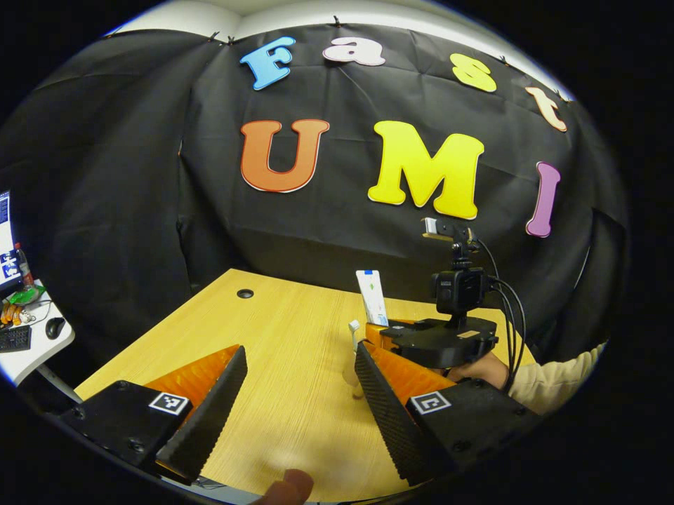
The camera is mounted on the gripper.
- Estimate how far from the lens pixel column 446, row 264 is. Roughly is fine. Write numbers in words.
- six hundred thirty-one millimetres
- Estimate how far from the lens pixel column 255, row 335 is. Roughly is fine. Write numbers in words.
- four hundred thirty-seven millimetres
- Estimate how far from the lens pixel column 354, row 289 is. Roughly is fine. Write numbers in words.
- six hundred ninety-eight millimetres
